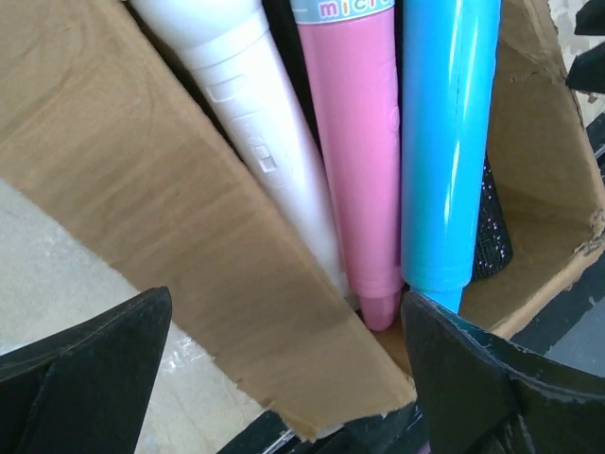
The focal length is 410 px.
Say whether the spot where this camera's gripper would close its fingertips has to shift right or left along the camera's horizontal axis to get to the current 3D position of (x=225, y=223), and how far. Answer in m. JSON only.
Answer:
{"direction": "left", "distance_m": 0.023}

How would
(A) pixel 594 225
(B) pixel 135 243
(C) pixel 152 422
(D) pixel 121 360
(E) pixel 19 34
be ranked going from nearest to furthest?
(D) pixel 121 360, (E) pixel 19 34, (B) pixel 135 243, (A) pixel 594 225, (C) pixel 152 422

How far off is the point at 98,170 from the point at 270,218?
2.47 inches

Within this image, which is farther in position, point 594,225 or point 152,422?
point 152,422

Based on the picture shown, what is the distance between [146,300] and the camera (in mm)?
125

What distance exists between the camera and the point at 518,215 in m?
0.236

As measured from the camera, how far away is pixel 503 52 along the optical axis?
0.606 feet

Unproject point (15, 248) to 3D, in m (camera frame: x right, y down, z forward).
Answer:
(-0.172, 0.013, 0.244)

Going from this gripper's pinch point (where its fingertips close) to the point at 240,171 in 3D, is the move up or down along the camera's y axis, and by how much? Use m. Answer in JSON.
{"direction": "up", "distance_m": 0.045}

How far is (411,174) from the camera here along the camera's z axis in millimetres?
165

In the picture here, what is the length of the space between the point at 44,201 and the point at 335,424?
159 mm

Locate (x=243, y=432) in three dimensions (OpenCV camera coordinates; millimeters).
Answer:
(-45, 157, 309)

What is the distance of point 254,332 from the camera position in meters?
0.173

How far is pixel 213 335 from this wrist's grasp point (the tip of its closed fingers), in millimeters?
46

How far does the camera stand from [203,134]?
14.4 cm

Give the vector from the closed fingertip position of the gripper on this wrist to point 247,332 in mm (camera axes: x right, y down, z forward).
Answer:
(-17, 20, 25)

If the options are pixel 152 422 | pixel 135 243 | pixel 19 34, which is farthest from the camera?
pixel 152 422

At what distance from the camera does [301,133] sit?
0.554 feet

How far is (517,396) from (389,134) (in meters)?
0.111

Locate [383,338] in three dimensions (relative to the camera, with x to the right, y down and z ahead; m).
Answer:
(0.041, 0.056, 0.205)

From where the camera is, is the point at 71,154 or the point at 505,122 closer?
the point at 71,154

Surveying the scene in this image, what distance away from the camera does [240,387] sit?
186mm

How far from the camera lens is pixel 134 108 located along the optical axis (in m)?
0.139

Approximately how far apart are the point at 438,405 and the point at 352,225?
0.089 metres

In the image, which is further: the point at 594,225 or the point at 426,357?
the point at 594,225

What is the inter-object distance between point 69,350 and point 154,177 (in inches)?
2.91
